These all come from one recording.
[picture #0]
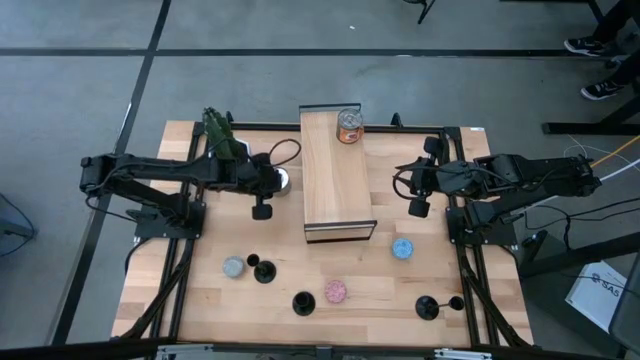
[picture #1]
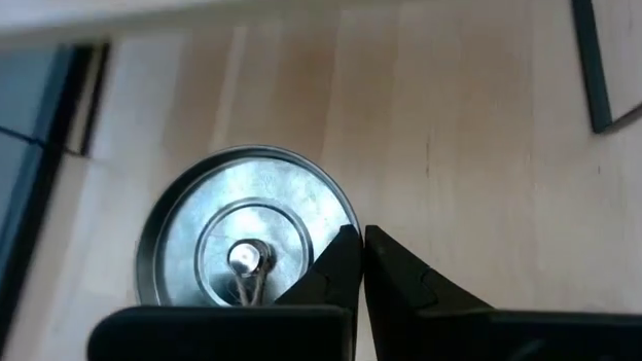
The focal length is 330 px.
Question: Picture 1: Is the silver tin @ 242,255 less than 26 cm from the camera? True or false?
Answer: true

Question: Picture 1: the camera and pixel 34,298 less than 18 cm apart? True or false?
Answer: false

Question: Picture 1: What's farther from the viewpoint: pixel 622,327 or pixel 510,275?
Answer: pixel 510,275

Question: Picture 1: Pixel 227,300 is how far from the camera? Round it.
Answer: about 12 cm

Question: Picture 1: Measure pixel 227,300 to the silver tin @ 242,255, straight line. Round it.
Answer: about 2 cm

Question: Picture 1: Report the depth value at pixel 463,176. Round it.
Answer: about 23 cm

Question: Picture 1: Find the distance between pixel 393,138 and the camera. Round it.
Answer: about 24 cm

